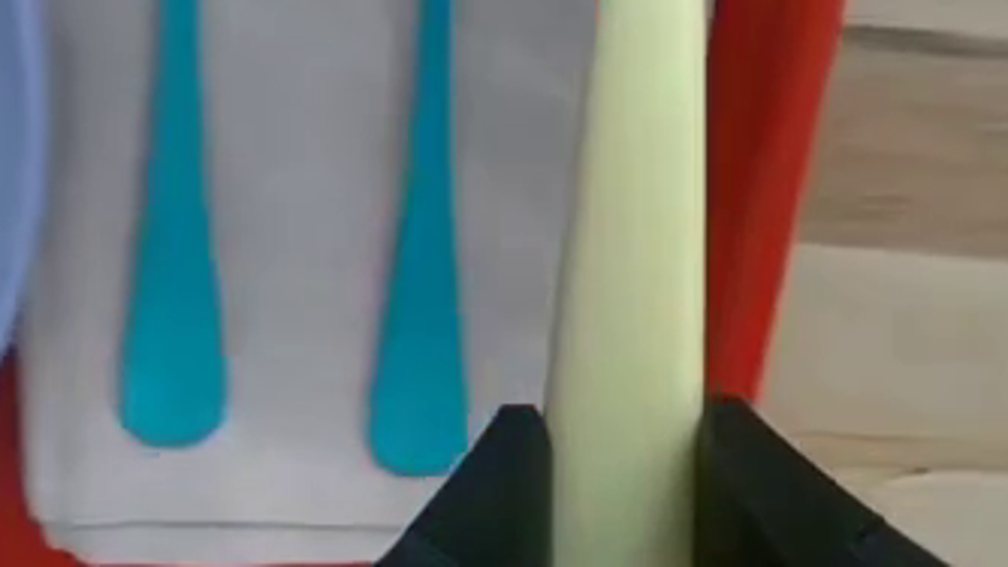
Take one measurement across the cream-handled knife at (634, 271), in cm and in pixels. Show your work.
True span ≈ 1.4 cm
Endpoints: (564, 270), (700, 272)
Apparent span = √((700 - 564)² + (272 - 270)²) = 136 px
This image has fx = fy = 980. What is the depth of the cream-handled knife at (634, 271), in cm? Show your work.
Distance = focal length · true span / apparent span = 980 · 1.4 / 136 = 10.1 cm
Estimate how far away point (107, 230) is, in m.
0.186
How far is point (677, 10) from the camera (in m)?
0.096
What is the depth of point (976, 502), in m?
0.228
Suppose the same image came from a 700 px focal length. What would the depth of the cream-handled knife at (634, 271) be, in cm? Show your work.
Distance = focal length · true span / apparent span = 700 · 1.4 / 136 = 7.2 cm
